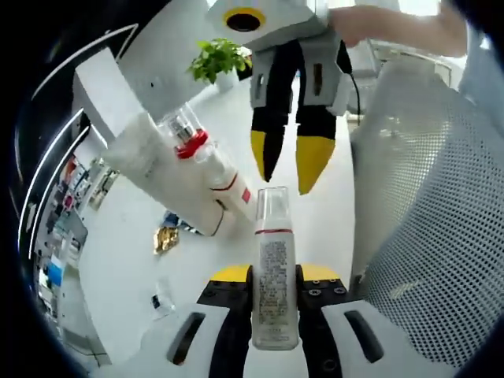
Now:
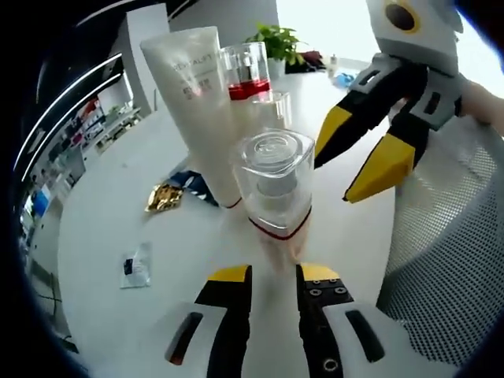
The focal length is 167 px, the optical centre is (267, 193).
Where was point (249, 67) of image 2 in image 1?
[185, 128]
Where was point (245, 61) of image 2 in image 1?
[181, 124]
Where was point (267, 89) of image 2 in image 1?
[206, 138]
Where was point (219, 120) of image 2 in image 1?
[179, 181]
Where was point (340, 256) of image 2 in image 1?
[309, 248]
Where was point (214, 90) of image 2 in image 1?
[166, 161]
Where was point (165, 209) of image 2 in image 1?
[169, 247]
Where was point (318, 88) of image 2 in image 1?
hidden
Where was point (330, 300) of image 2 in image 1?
on the gripper
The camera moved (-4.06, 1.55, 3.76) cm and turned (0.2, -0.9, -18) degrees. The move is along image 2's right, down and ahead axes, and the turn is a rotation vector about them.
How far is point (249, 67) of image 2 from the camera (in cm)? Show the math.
Match in image 1: (185, 128)
Lens distortion: too large to triangulate
Estimated depth: about 10.8 cm
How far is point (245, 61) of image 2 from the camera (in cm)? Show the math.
Match in image 1: (181, 124)
Lens distortion: too large to triangulate
Estimated depth: about 10.3 cm
